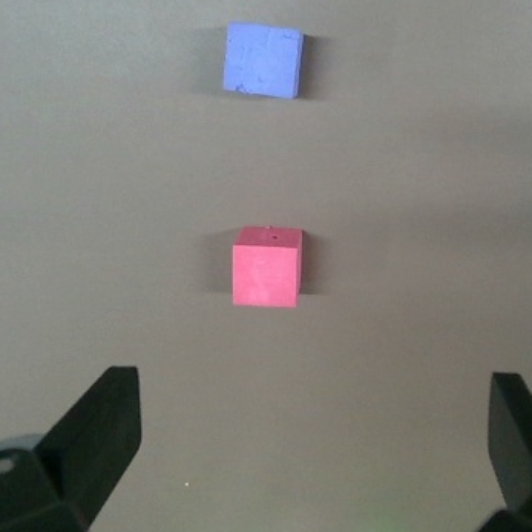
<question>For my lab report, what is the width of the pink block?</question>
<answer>Looks like 0.061 m.</answer>
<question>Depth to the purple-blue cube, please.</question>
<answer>Around 0.510 m.</answer>
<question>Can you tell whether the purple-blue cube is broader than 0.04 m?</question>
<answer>Yes.</answer>
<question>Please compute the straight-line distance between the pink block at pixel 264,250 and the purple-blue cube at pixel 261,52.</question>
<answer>roughly 0.178 m</answer>
